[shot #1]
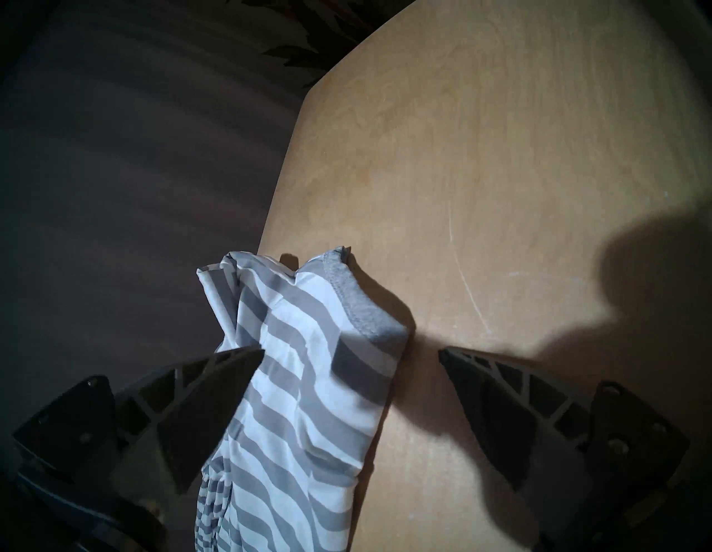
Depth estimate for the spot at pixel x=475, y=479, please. 9.4cm.
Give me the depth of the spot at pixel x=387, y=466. 12.7cm.
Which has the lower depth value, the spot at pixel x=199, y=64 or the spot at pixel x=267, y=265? The spot at pixel x=267, y=265.
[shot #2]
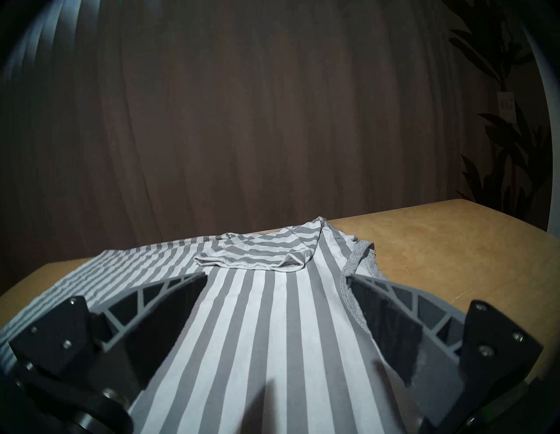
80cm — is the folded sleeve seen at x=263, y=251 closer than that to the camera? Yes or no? Yes.
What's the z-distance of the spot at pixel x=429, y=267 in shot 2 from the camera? 25.2cm.
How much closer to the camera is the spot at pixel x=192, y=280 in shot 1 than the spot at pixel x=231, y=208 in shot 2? 25.9cm.
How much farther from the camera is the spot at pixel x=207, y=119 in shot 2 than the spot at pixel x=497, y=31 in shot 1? 76.4cm.
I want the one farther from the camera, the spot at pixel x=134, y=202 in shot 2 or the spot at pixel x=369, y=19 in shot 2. The spot at pixel x=134, y=202 in shot 2.
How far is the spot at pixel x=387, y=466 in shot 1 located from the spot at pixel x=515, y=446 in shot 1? 8.7cm.
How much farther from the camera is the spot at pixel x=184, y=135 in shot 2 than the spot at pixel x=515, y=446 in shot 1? 86.3cm.
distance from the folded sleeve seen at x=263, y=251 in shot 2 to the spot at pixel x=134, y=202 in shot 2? 95.3cm.
